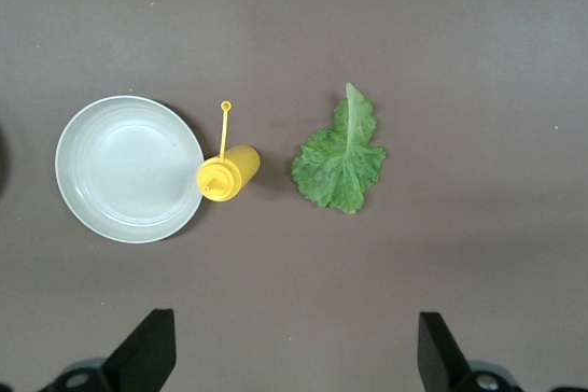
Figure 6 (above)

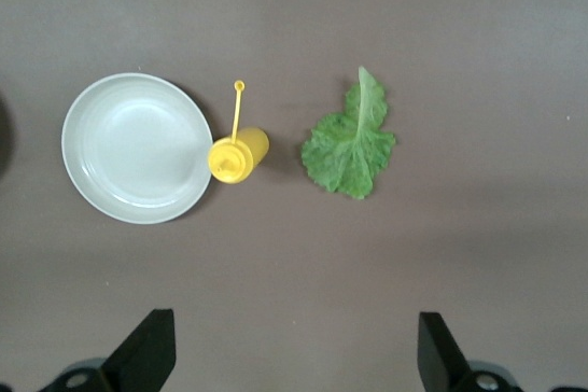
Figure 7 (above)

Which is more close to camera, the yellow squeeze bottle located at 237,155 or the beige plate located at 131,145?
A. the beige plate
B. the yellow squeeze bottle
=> B
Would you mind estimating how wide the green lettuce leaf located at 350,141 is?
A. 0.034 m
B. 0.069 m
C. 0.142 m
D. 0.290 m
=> C
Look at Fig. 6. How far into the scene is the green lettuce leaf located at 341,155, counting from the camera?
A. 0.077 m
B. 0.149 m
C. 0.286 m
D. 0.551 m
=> D
